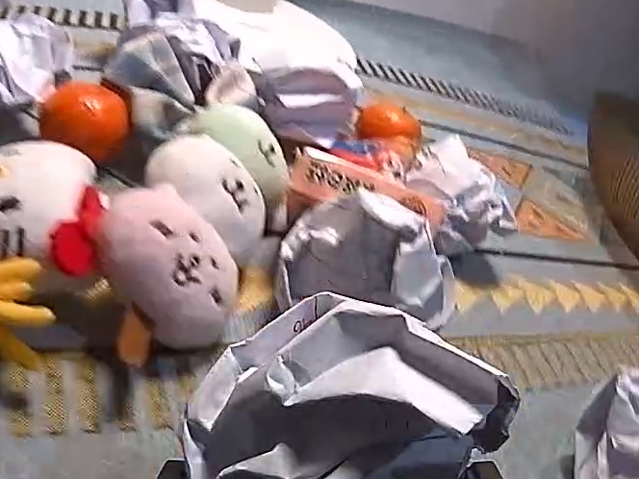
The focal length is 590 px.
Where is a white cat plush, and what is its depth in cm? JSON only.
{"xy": [200, 167], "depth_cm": 19.1}
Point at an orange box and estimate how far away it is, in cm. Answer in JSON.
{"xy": [319, 176], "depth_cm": 21.1}
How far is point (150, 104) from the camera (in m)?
0.226
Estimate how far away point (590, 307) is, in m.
0.324
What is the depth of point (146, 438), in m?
0.166
